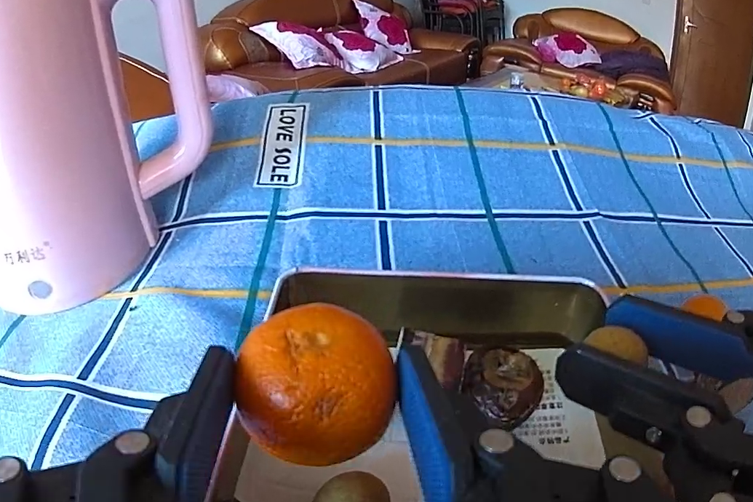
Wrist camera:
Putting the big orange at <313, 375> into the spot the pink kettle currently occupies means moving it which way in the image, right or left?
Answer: left
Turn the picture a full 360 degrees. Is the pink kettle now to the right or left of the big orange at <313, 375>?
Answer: left
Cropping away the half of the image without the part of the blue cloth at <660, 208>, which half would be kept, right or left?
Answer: right
